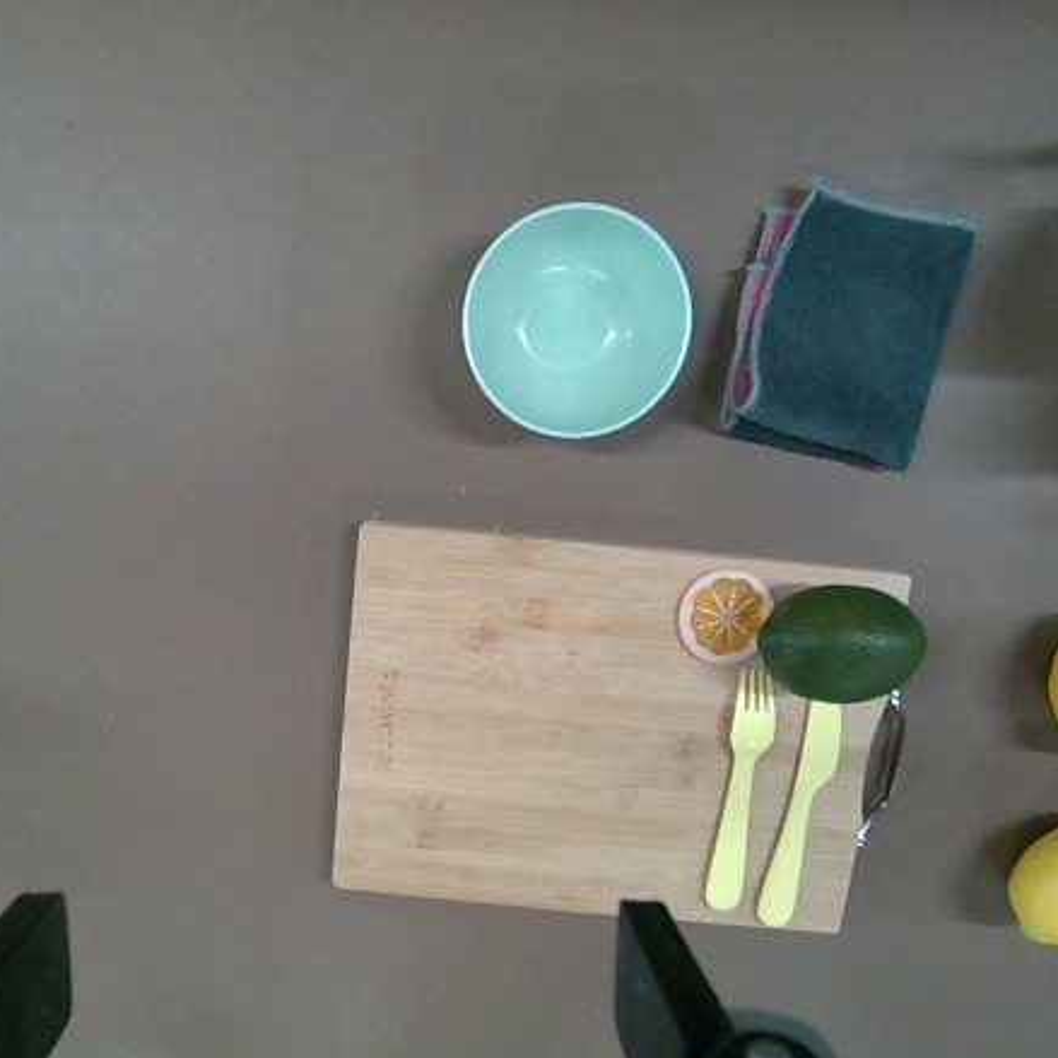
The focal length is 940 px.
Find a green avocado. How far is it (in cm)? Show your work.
Pixel: (837, 644)
Endpoints: (842, 586), (842, 702)
Apparent size = 702 − 586 = 116 px
Actual size ≈ 6.3 cm
Distance from the camera = focal length × actual size ÷ apparent size = 940 × 6.3 ÷ 116 = 51.1 cm
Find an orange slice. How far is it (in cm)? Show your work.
Pixel: (721, 613)
Endpoints: (706, 658), (737, 570)
Apparent size = √((737 − 706)² + (658 − 570)²) = 93 px
Actual size ≈ 5.5 cm
Distance from the camera = focal length × actual size ÷ apparent size = 940 × 5.5 ÷ 93 = 55.6 cm
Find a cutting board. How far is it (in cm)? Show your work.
Pixel: (538, 733)
Endpoints: (601, 911), (635, 549)
Apparent size = √((635 − 601)² + (911 − 549)²) = 364 px
Actual size ≈ 23.4 cm
Distance from the camera = focal length × actual size ÷ apparent size = 940 × 23.4 ÷ 364 = 60.4 cm
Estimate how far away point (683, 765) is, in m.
0.57
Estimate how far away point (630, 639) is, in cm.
55.7
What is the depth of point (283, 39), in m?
0.51
